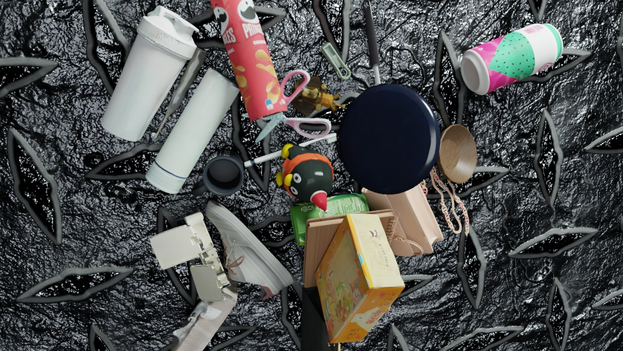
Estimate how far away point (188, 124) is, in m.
0.760
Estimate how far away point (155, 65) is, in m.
0.699
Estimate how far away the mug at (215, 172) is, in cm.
81.4
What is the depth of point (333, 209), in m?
0.826
